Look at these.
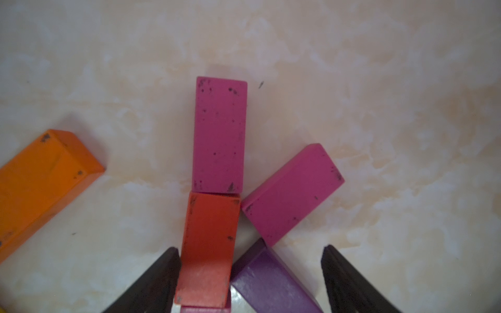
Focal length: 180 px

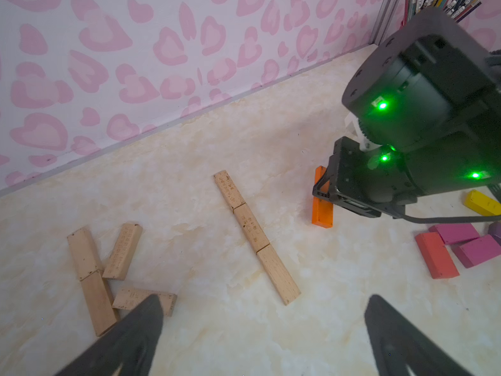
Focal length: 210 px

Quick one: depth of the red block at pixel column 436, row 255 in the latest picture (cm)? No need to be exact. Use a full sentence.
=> Along the camera's viewing axis, the red block at pixel column 436, row 255 in the latest picture is 31 centimetres out.
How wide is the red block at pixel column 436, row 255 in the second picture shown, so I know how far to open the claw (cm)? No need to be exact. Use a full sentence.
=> Measured across, the red block at pixel column 436, row 255 in the second picture shown comes to 4 centimetres.
